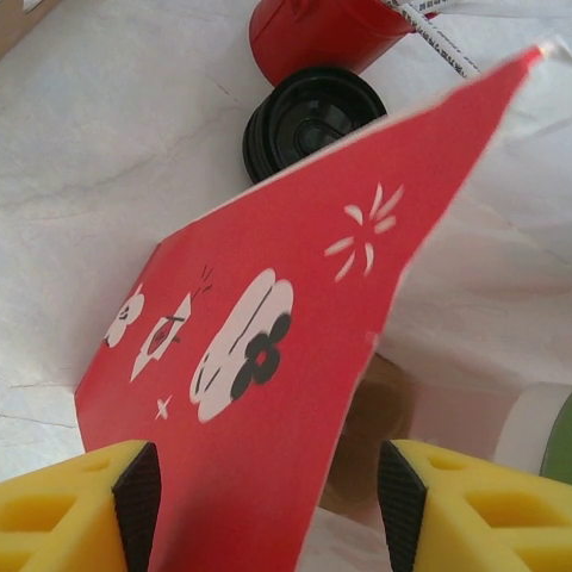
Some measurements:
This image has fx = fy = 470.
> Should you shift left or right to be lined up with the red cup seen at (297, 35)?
right
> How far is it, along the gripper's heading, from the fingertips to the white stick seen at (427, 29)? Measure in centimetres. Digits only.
20.2
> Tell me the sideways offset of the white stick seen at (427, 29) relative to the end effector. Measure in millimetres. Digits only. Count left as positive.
-82
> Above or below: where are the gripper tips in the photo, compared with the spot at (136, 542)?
above
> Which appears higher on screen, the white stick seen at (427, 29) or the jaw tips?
the white stick seen at (427, 29)
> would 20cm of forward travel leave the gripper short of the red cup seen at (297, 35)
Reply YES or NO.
YES
